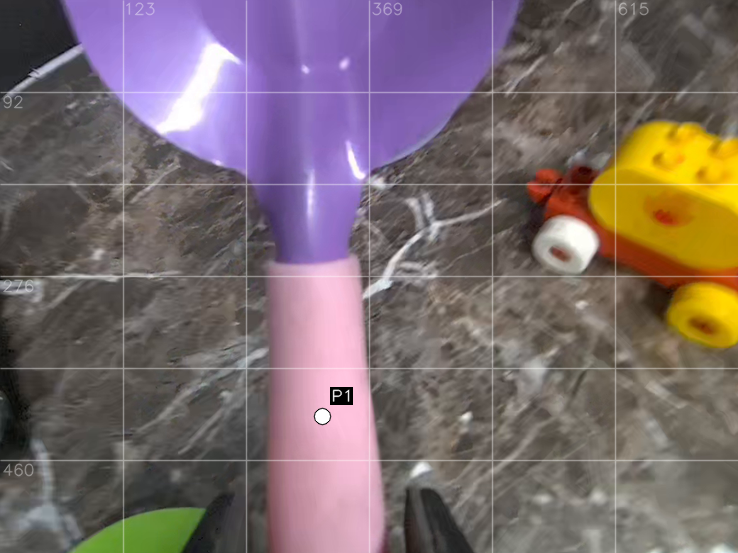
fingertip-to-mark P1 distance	1 inch.
